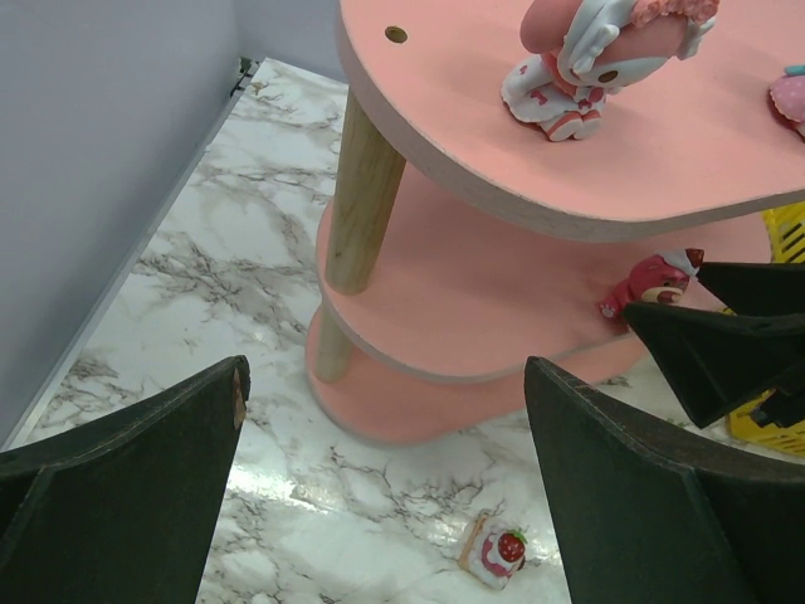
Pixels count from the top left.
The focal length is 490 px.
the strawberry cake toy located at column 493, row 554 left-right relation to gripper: right
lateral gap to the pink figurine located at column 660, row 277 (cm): 16.6 to the right
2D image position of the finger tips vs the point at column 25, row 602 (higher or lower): higher
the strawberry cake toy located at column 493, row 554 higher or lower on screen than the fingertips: lower
